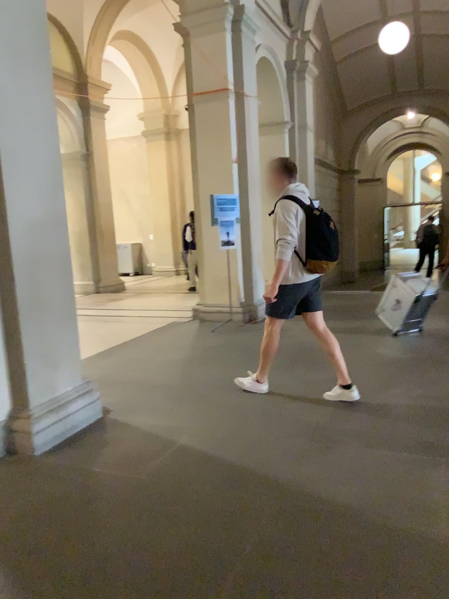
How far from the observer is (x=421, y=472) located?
2.72 metres

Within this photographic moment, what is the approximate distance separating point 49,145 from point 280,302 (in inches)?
79.4

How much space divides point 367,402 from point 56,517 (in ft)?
7.69

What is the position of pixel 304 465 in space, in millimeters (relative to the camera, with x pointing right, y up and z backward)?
(454, -969, -2869)

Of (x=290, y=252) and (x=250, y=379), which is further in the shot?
(x=250, y=379)

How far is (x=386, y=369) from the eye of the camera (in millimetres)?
4539

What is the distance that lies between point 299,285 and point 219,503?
1771 mm

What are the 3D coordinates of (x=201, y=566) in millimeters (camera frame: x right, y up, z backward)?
(-101, -1118, -2070)

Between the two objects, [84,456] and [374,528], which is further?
[84,456]

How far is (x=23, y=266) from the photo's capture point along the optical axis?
126 inches

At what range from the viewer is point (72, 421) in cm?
348

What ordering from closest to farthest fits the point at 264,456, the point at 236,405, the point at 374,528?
the point at 374,528 < the point at 264,456 < the point at 236,405

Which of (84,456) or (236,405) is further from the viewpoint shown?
(236,405)

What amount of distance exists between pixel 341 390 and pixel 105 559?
2248 mm

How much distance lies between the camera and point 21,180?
3.16m

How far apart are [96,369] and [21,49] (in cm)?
287

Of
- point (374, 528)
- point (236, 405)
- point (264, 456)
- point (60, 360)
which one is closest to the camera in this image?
point (374, 528)

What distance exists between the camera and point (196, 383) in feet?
14.6

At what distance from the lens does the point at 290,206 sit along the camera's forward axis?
3715mm

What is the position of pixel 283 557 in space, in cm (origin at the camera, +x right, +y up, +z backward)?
(24, -110, -211)

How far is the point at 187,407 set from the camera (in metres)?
3.90

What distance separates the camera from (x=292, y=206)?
370 cm

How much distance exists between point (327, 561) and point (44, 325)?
2.32 m
